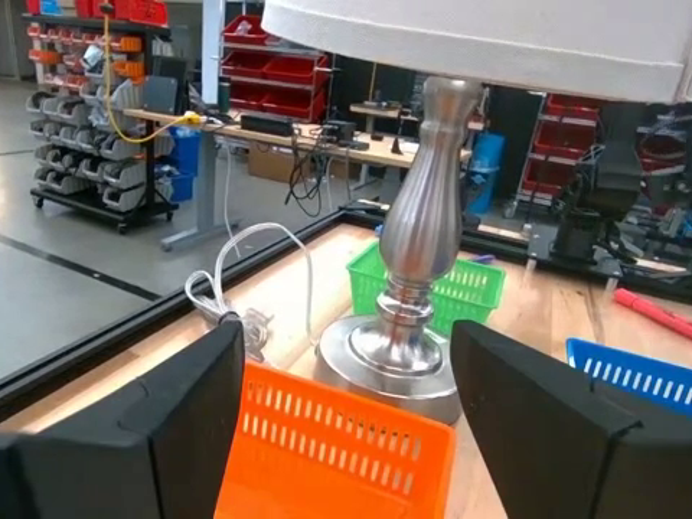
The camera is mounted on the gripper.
does pixel column 391, row 153 sit closer to the lens than pixel column 80, row 355 does
Return a boolean. false
does pixel column 511, row 267 sit closer to the lens than pixel column 88, row 163 does
Return a boolean. true
does pixel column 513, row 323 sit closer to the lens than pixel column 545, row 111 does
Return a boolean. true
how far is it pixel column 545, row 111 to pixel column 88, row 163
Answer in cm. Answer in a sentence. distance from pixel column 545, row 111 to pixel column 88, row 163 is roughly 314.7 centimeters
If I'm looking through this camera, how far away is pixel column 427, row 104, in cm? Answer in a sentence. Along the camera's viewing axis, pixel column 427, row 104 is 32.1 centimeters out.
